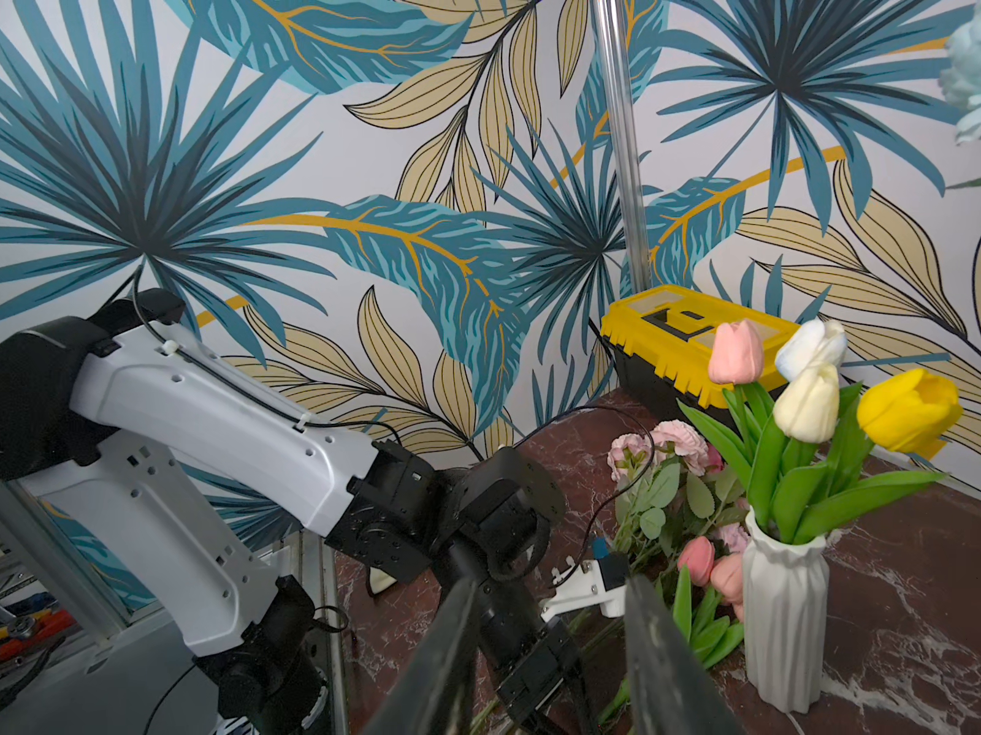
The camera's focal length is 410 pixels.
<question>Would `dist(the white vase) < dist(the yellow tulip at 908,409)` evaluate to true, with dist measured from the camera?
Options: yes | no</question>
<answer>no</answer>
<question>Shove the yellow tulip at 908,409 away from the coral-pink fabric tulip at 737,356: does it go left or right in this picture?
Options: left | right</question>
<answer>right</answer>
<question>Moving rightward in the image from the yellow tulip at 908,409, is the gripper heading away from or toward the coral-pink fabric tulip at 737,356?
Options: toward | away from</question>
<answer>away from</answer>
<question>If the camera's far clipping plane were pulled steadily inward, which of the white vase or the yellow tulip at 908,409 would get clipped first?
Options: the yellow tulip | the white vase</question>
<answer>the white vase</answer>
<question>Would someone who claims the white vase lies right of the image centre be mistaken?
Options: no | yes</question>
<answer>no</answer>
<question>Facing the same way as the lens, would the white vase be off to your left or right?
Options: right | left</question>
<answer>right</answer>
